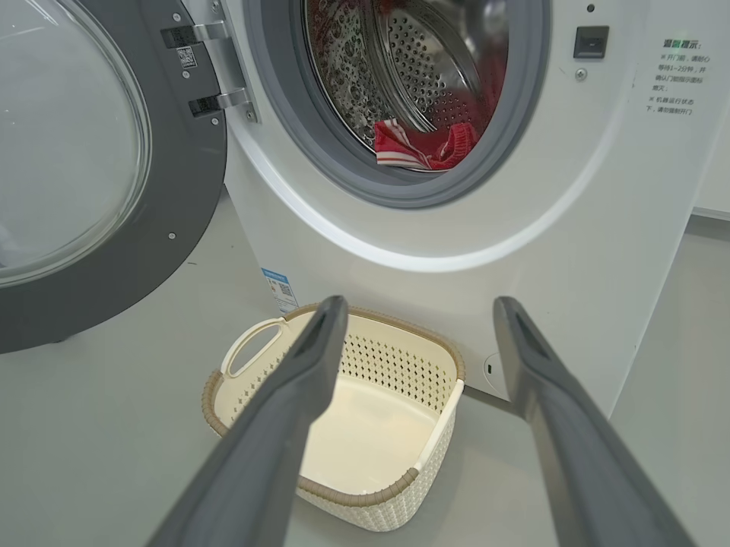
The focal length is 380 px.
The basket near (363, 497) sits 34.3 cm from the camera.
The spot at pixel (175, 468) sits 52.6 cm from the camera.
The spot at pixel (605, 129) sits 27.4 cm from the camera.
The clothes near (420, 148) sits 49.8 cm from the camera.
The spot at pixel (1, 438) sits 62.2 cm from the camera.
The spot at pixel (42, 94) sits 35.1 cm from the camera.
